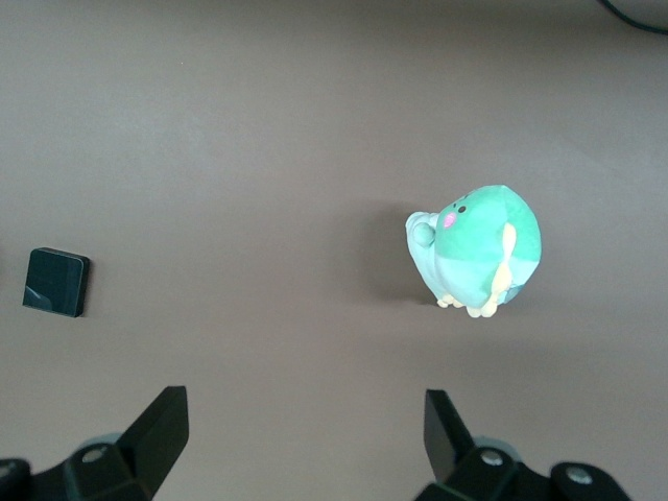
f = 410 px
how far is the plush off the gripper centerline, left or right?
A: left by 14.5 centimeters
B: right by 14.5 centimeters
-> B
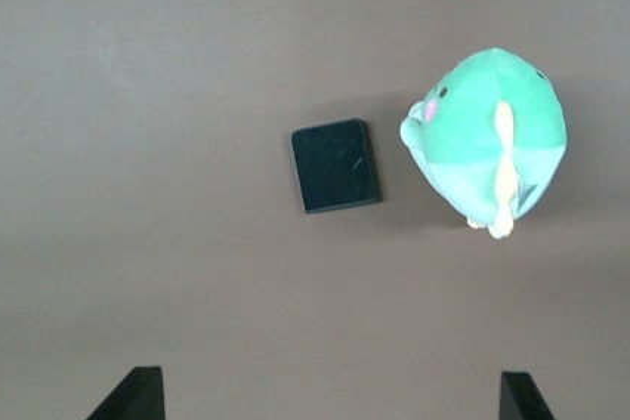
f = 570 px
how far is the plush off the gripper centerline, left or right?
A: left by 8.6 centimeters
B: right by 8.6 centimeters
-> B
